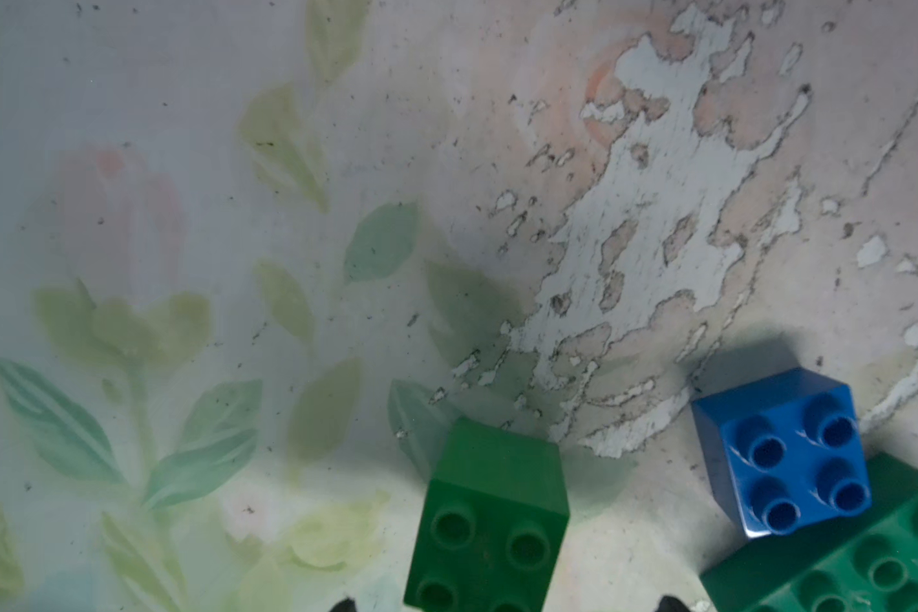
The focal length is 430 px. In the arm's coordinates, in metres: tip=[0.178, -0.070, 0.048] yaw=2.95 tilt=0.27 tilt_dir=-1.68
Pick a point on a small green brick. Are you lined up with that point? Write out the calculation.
Small green brick: pixel (486, 534)
Going straight down, the gripper lands at: (507, 595)
Gap right in the image ~ -0.005 m
Gap up in the image ~ 0.013 m
Image right, in the arm's axes = (cos(yaw), sin(yaw)) = (cos(2.95), sin(2.95)) = (-0.982, 0.190)
Image up, in the arm's axes = (-sin(yaw), cos(yaw)) = (-0.190, -0.982)
Move = gap right * image right + gap up * image up = -0.005 * (-0.982, 0.190) + 0.013 * (-0.190, -0.982) = (0.002, -0.014) m
Goal = tip + move = (0.178, -0.070) + (0.002, -0.014) = (0.180, -0.084) m
Distance to move = sqrt(0.002**2 + (-0.014)**2) = 0.014 m
Lined up (within 0.02 m)? 0.014 < 0.02, so yes
